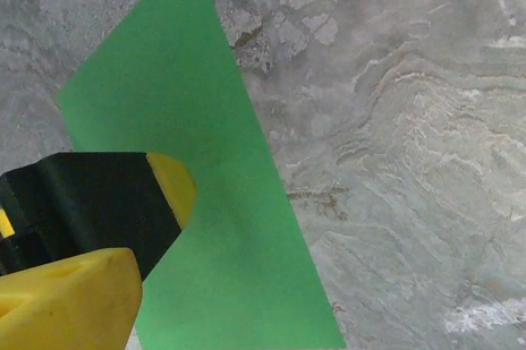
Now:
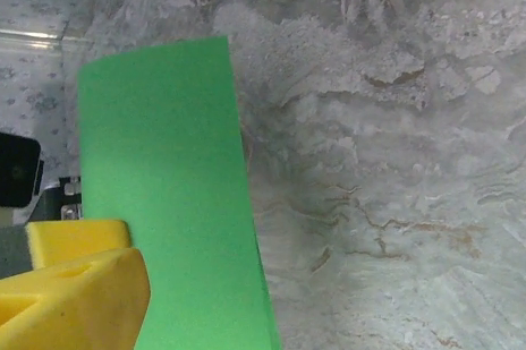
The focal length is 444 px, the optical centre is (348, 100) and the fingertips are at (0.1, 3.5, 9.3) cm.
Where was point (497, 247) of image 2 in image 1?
[361, 206]
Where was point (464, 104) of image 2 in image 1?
[307, 60]
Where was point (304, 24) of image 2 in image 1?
out of view
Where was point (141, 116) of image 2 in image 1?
out of view
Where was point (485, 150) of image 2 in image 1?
[335, 106]
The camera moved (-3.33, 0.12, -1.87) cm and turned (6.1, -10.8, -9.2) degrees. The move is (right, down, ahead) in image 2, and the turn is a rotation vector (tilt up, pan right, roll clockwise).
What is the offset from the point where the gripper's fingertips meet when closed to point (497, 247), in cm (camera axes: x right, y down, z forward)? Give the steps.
Match in image 1: (361, 206)
Lens distortion: small
With the camera's turn undone = (361, 206) rotated by (-6.1, 10.8, 9.2) degrees = (426, 268)
Shift in x = 426 - 497 = -71 px
Pixels from centre = 426 - 348 = 78 px
Depth = (focal length × move right - pixels from centre × move ahead) / shift = (444 × (-3.33) - 78 × (-1.87)) / (-71) = (-1478.52 - (-145.86)) / (-71) = -1332.66 / (-71) = 18.8 cm
Right of the camera = (x - centre x) × depth / focal length = (497 - 348) × 18.8 / 444 = 6.3 cm
Down from the camera = (y - centre y) × depth / focal length = (247 - 100) × 18.8 / 444 = 6.2 cm
From the fingertips = (right, down, depth) - fingertips = (6.3, 6.2, 18.8) - (0.1, 3.5, 9.3) = (6.2, 2.7, 9.5) cm
Between the fingers? no
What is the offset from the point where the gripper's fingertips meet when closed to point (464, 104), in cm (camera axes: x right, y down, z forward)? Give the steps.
Match in image 1: (307, 60)
Lens distortion: small
With the camera's turn undone = (307, 60) rotated by (-6.1, 10.8, 9.2) degrees = (394, 108)
Shift in x = 394 - 464 = -70 px
Pixels from centre = 394 - 348 = 46 px
Depth = (focal length × move right - pixels from centre × move ahead) / shift = (444 × (-3.33) - 46 × (-1.87)) / (-70) = (-1478.52 - (-86.02)) / (-70) = -1392.5 / (-70) = 19.9 cm
Right of the camera = (x - centre x) × depth / focal length = (464 - 348) × 19.9 / 444 = 5.2 cm
Down from the camera = (y - centre y) × depth / focal length = (104 - 100) × 19.9 / 444 = 0.2 cm
From the fingertips = (right, down, depth) - fingertips = (5.2, 0.2, 19.9) - (0.1, 3.5, 9.3) = (5.1, -3.3, 10.6) cm
Between the fingers? no
